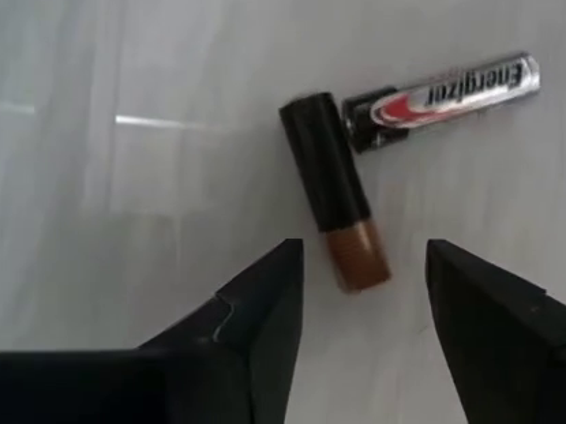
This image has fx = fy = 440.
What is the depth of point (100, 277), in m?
0.12
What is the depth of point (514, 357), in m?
0.07
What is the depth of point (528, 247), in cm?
12.7
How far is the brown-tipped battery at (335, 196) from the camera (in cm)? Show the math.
Real size: about 5.0 cm
Endpoints: (304, 97), (365, 288)
Apparent size = sqrt((365 - 304)^2 + (288 - 97)^2) = 201 px
Depth = focal length * real size / apparent size = 440 * 5.0 / 201 = 10.9 cm
